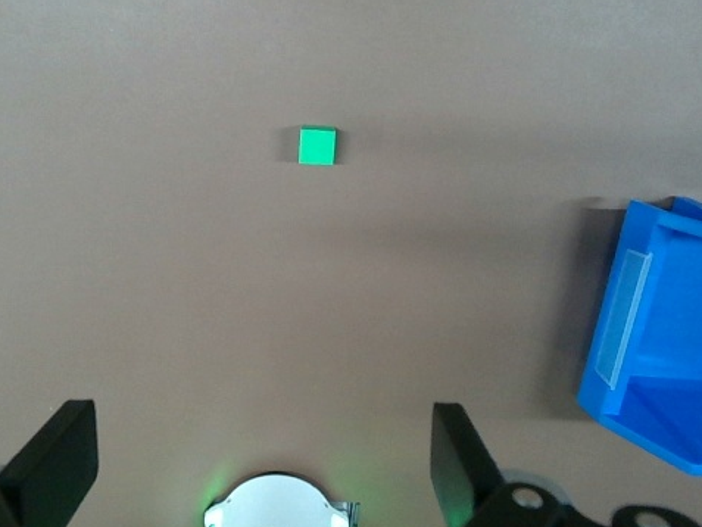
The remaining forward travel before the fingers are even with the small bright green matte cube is 414 mm.
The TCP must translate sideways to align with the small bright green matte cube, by 26 mm to the right.
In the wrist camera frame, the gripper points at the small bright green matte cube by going up.
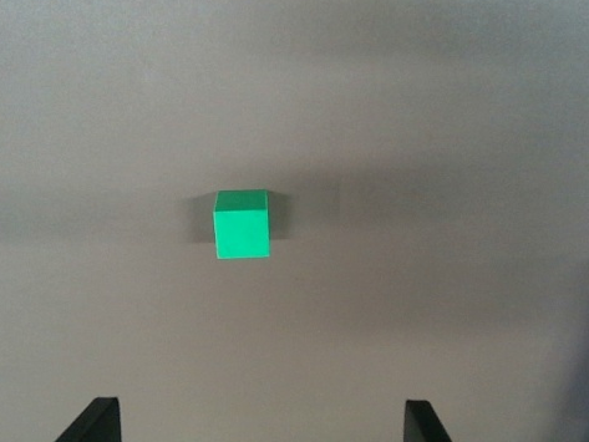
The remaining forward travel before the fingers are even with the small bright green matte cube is 141 mm.
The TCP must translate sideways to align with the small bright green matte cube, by 22 mm to the left.
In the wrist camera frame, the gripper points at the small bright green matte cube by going up.
